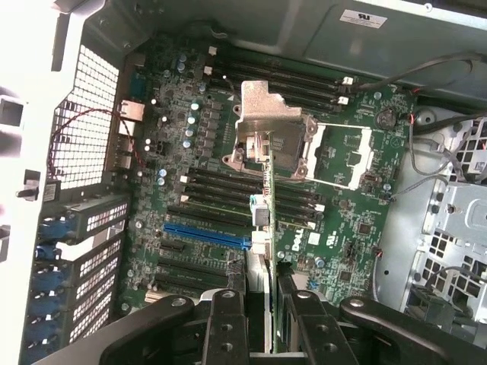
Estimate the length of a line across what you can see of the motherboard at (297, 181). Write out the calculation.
True size ≈ 29.0 cm
Edges: (133, 173), (394, 186)
Size in pixels = √((394 − 133)² + (186 − 173)²) = 261 px
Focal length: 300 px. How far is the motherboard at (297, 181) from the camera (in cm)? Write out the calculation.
Depth = focal length × true size ÷ size in pixels = 300 × 29.0 ÷ 261 = 33.3 cm
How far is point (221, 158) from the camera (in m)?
0.331
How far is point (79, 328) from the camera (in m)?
0.266
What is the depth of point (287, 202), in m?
0.331
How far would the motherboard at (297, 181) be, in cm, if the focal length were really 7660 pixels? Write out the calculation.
Depth = focal length × true size ÷ size in pixels = 7660 × 29.0 ÷ 261 = 851.1 cm
